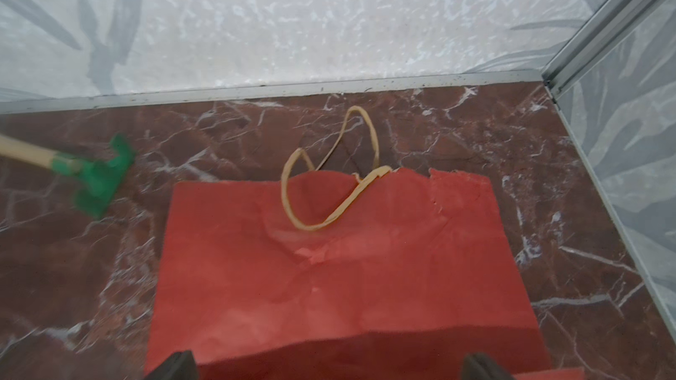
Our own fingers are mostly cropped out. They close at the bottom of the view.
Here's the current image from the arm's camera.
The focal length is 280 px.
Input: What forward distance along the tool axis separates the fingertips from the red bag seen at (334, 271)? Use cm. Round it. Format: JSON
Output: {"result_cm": 14}
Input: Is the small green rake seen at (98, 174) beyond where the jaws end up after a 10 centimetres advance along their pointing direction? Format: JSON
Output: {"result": true}
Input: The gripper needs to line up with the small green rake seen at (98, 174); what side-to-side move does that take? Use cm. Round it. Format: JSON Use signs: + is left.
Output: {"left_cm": 23}
